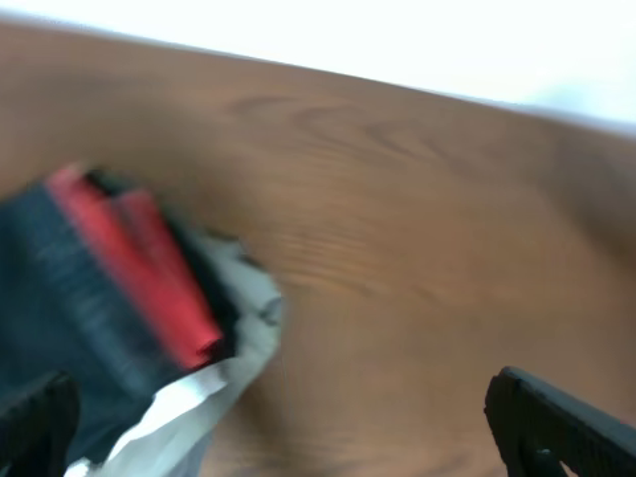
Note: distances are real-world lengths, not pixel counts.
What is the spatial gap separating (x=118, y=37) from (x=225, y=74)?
0.509ft

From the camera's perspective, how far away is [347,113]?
64.3 cm

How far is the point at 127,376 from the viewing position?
0.922 feet

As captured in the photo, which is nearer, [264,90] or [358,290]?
[358,290]

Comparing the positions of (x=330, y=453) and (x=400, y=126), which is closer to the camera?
(x=330, y=453)

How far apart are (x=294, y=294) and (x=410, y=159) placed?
0.917ft

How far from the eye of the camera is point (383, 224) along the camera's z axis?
0.58 m

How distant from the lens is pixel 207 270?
38.0 centimetres

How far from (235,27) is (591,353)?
0.65m

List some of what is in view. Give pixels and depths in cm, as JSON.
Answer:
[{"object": "leggings", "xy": [15, 312], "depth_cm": 26.2}]

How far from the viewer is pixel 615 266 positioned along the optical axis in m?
0.68

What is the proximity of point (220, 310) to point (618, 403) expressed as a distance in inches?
21.32

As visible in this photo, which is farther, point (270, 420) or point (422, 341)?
point (422, 341)

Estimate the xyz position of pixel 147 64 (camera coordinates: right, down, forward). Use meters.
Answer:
(-0.234, -0.239, 0.572)

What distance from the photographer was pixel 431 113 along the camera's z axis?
696 millimetres

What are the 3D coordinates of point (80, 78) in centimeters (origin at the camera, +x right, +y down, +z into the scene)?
(-30.9, -20.7, 53.2)

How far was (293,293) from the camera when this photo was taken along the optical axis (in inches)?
19.94

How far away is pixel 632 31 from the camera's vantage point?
62.8 cm
